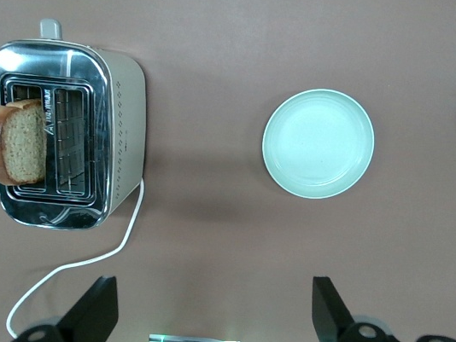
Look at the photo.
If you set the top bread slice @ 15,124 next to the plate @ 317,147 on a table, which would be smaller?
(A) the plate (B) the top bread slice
B
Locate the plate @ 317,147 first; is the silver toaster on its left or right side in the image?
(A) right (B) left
B
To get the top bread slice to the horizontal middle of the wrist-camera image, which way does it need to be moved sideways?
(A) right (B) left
A
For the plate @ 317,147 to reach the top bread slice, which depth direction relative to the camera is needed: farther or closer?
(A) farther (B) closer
B
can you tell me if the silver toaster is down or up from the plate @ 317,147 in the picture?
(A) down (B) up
B
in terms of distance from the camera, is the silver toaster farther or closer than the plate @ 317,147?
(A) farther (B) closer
B
